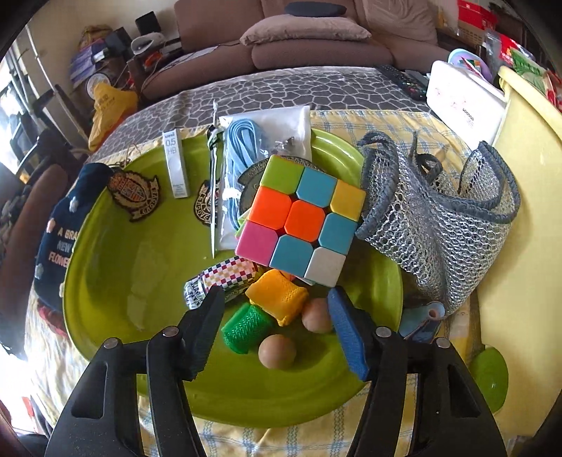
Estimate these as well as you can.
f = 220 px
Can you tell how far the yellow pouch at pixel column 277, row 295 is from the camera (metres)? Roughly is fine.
roughly 0.13 metres
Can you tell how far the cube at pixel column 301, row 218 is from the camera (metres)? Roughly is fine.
roughly 0.11 metres
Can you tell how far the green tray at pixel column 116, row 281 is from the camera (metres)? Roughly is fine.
roughly 0.18 metres
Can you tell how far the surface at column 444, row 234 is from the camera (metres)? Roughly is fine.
roughly 0.08 metres
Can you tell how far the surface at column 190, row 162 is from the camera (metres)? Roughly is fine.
roughly 0.21 metres
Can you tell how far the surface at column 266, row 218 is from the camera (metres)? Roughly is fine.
roughly 0.11 metres
